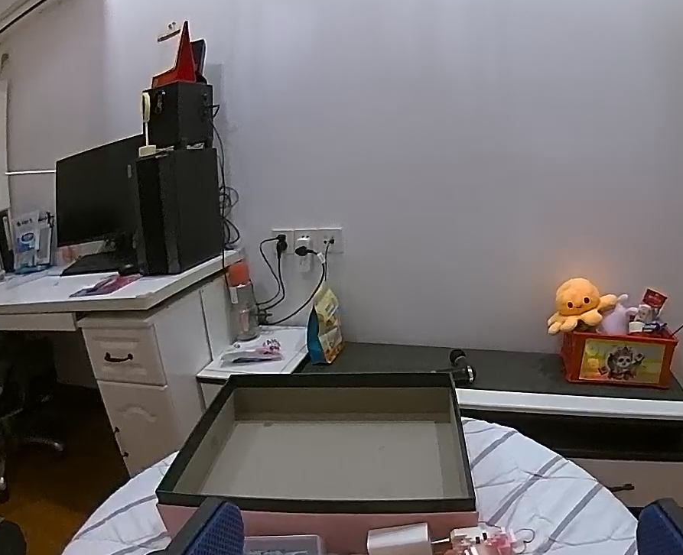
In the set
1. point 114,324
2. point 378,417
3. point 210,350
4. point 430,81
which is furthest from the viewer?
point 210,350

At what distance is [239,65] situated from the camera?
4.952 feet

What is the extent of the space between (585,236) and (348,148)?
2.575 feet

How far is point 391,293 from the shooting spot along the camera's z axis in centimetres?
153.5

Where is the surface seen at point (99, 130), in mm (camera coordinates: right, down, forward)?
(-1034, -654, 1746)

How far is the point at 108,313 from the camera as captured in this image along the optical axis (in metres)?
1.224

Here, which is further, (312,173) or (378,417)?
(312,173)

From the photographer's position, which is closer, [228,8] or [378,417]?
[378,417]

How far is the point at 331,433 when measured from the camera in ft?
1.742

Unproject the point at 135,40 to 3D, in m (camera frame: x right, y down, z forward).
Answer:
(-0.863, -0.981, 1.609)

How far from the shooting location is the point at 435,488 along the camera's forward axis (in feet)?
1.370

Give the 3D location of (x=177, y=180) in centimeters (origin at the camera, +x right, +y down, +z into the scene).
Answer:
(-49.9, -30.5, 134.7)

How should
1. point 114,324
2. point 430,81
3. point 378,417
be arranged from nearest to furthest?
point 378,417
point 114,324
point 430,81

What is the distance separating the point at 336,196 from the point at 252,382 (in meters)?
1.021

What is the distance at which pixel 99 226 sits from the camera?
1636 mm

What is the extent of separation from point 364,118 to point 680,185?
1.005 meters

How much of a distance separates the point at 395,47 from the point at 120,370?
49.24 inches

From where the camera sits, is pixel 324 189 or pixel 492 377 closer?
pixel 492 377

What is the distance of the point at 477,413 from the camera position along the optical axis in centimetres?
114.0

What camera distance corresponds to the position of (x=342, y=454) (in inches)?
19.19

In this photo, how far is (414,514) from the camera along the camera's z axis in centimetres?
33.0

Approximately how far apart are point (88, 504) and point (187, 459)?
1381 millimetres

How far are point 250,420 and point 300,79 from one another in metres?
1.219
